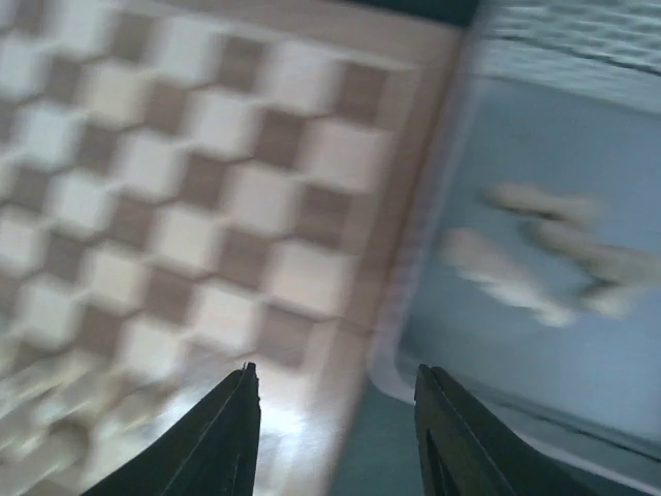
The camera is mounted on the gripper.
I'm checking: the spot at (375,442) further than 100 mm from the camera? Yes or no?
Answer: yes
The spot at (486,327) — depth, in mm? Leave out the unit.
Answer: 194
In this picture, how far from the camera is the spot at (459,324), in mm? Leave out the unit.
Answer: 196
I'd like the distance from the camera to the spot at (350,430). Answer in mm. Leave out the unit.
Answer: 206
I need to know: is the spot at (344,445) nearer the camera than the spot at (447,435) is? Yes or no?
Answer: no
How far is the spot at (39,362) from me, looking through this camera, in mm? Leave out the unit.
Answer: 204
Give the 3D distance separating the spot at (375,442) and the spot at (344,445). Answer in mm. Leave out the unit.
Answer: 16
